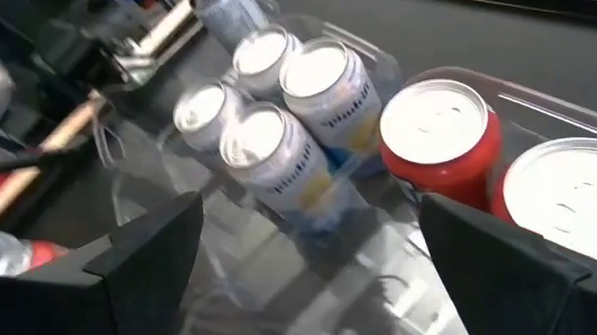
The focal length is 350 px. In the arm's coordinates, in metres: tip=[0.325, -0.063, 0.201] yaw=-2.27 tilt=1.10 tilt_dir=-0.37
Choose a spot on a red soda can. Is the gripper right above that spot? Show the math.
Red soda can: at (561, 187)
Going straight down, the gripper lands at: (446, 313)
Offset right in the picture ≈ 0.075 m
Offset up in the picture ≈ 0.021 m
Picture right, in the arm's axes = (cos(yaw), sin(yaw)) = (cos(-2.27), sin(-2.27)) = (-0.644, -0.765)
Picture up, in the arm's axes = (-sin(yaw), cos(yaw)) = (0.765, -0.644)
Move = offset right × picture right + offset up × picture up = 0.075 × (-0.644, -0.765) + 0.021 × (0.765, -0.644) = (-0.032, -0.071) m
Target = tip + move = (0.325, -0.063) + (-0.032, -0.071) = (0.293, -0.134) m
Distance to move = √((-0.032)² + (-0.071)²) = 0.078 m
Lined up (within 0.02 m)? 0.078 ≥ 0.02, so no
